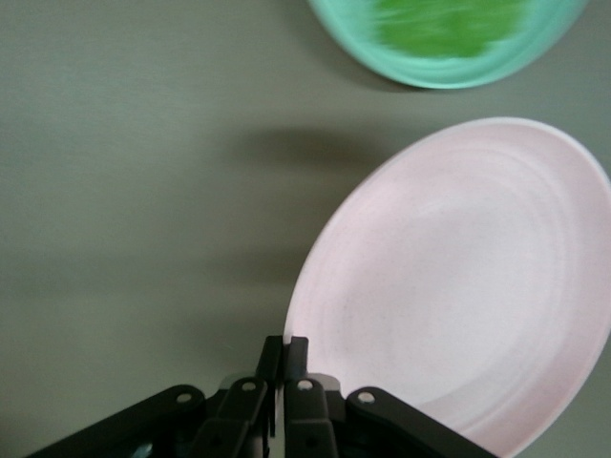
Point to the pink plate, then give the depth in centimeters.
Answer:
(x=458, y=287), 18.8 cm
How far is the surface at (x=105, y=284) from where the picture was taken?
Answer:
25.7 cm
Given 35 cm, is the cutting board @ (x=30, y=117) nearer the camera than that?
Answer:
Can't see any cutting board
How far does the camera sit from the surface at (x=256, y=117)?
Answer:
24.0 cm
